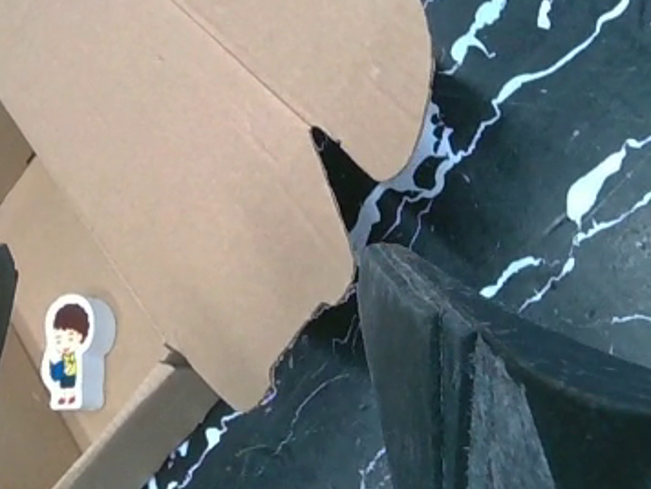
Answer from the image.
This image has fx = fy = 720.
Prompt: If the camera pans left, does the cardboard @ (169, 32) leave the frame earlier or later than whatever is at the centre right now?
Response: Later.

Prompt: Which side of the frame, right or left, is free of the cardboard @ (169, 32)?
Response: Right.

